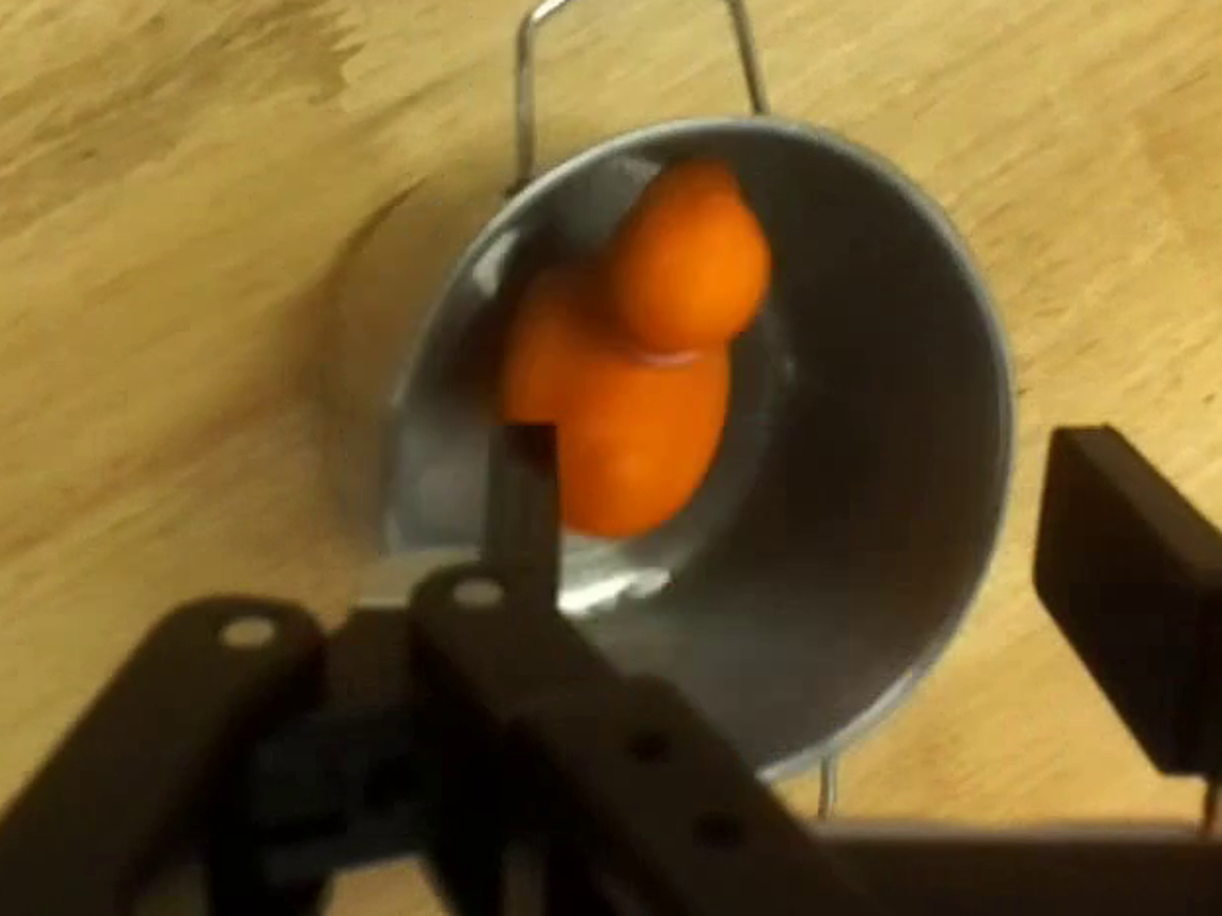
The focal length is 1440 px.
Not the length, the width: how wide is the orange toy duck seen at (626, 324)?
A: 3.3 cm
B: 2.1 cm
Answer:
A
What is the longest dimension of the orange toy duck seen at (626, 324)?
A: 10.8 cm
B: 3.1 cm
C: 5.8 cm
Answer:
C
